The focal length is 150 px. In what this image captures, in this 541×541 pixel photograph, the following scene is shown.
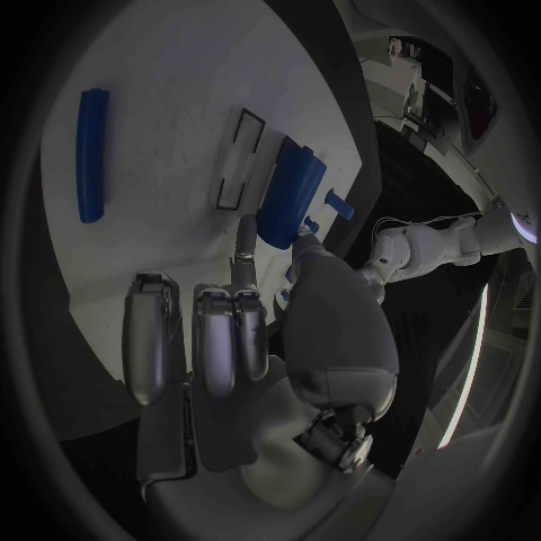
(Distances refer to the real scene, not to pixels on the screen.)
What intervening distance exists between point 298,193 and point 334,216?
0.219 metres

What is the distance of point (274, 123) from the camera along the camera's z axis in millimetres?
99

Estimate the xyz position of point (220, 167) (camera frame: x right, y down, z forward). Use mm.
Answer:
(-34, -59, 96)

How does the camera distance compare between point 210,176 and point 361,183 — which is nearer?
point 210,176

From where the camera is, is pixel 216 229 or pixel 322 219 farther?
pixel 322 219

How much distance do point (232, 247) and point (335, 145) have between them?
0.547ft

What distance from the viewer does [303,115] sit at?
10.9 centimetres

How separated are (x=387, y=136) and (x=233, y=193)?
61.19 inches

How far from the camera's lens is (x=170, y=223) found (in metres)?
0.093

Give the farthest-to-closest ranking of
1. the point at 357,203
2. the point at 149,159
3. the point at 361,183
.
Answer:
the point at 357,203 > the point at 361,183 > the point at 149,159

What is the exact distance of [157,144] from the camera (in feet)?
0.198

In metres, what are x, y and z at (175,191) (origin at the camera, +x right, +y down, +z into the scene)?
(-0.060, -0.041, 0.083)

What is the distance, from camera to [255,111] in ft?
0.279

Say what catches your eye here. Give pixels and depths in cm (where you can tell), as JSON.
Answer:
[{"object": "board", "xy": [157, 102]}, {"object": "bar", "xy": [92, 152]}, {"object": "block", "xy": [291, 195], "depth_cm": 9.9}]

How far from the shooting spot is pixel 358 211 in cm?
40.6

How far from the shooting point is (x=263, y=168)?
10.5 centimetres

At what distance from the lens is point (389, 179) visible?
952mm

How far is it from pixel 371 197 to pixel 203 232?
21.94 inches
